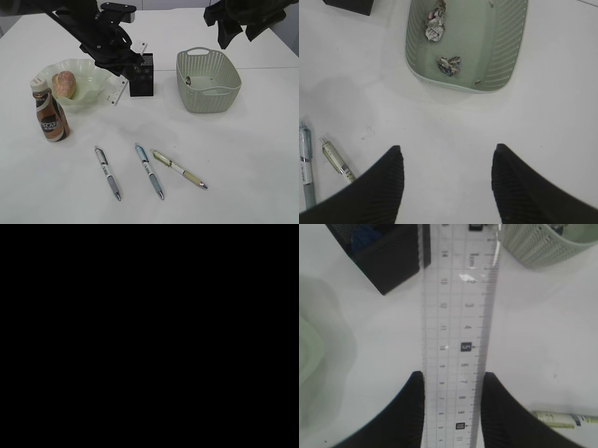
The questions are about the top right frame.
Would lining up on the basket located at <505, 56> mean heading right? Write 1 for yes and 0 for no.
1
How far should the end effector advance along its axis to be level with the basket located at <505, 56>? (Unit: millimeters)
249
